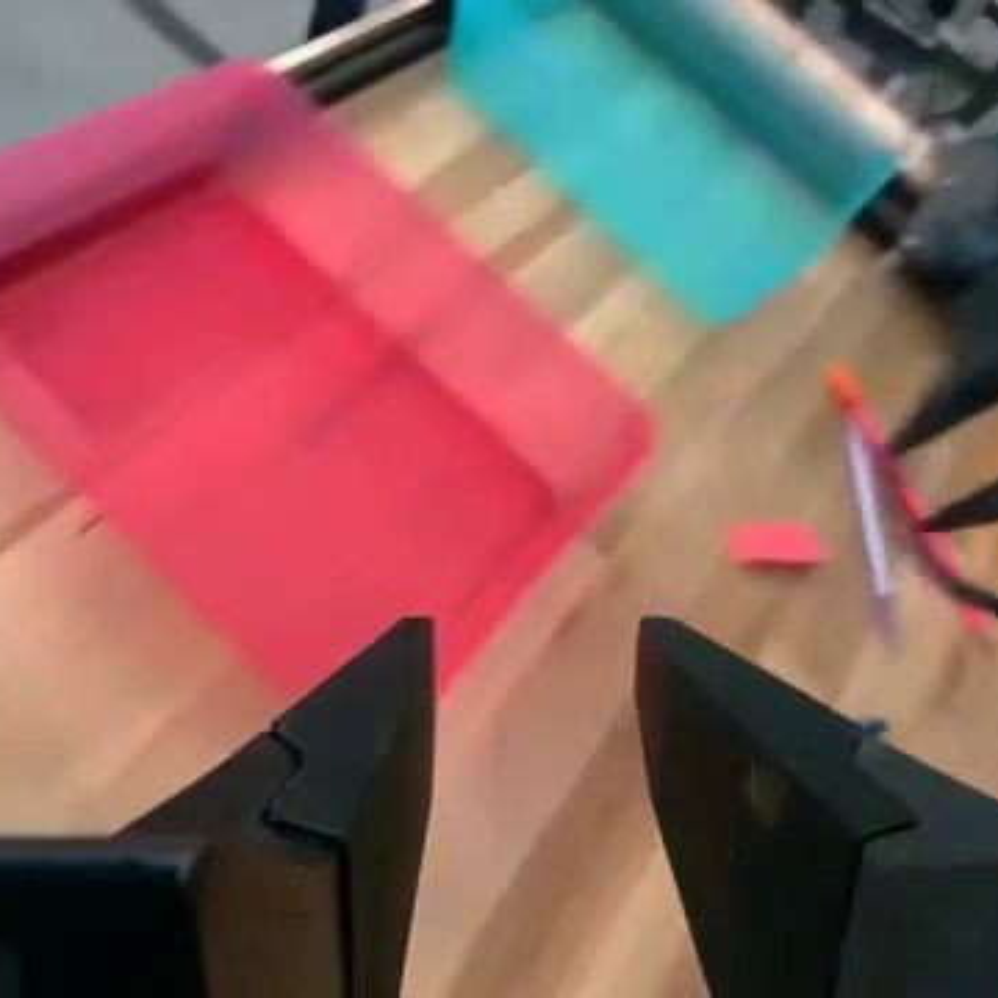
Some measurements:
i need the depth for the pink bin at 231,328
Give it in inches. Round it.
about 16 in
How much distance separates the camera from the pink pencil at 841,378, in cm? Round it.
about 55 cm
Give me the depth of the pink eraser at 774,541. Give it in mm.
about 471 mm
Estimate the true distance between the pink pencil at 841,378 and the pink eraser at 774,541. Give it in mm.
about 146 mm
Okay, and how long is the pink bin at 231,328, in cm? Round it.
about 27 cm
